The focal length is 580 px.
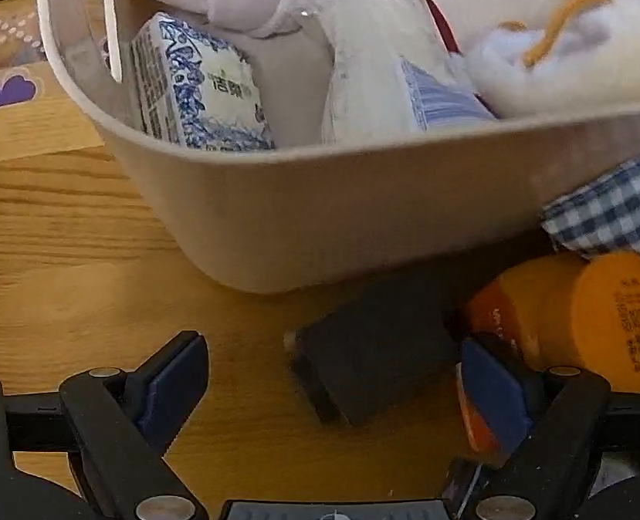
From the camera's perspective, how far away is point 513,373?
11.1cm

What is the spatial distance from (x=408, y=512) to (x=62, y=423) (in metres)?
0.06

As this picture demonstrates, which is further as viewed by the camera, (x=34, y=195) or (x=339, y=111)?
(x=34, y=195)

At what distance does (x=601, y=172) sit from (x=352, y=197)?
2.43 inches

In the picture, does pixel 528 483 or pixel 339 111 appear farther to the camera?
pixel 339 111

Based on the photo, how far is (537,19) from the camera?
24.8cm

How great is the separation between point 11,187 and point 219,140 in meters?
0.10

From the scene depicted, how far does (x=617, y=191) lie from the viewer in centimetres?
12.2

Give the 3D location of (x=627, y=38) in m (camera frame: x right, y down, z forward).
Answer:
(0.089, -0.062, 0.141)

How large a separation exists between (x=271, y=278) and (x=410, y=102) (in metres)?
0.06

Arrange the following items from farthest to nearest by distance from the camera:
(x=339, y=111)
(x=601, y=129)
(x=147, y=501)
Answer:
(x=339, y=111)
(x=601, y=129)
(x=147, y=501)

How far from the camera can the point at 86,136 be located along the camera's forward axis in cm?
21.5

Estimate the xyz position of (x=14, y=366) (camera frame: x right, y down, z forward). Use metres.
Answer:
(-0.110, 0.040, 0.186)

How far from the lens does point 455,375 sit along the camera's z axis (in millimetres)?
192

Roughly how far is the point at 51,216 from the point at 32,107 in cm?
5.4

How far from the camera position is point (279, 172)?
86 millimetres

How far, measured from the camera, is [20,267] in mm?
197

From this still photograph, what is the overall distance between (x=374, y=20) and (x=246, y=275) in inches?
3.62

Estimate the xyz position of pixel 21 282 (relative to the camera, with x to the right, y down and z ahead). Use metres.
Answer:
(-0.111, 0.010, 0.196)

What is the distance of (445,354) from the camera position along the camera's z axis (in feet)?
0.57

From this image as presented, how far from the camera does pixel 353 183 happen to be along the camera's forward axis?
0.316 feet

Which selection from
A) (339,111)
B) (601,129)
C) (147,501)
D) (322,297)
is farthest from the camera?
(322,297)
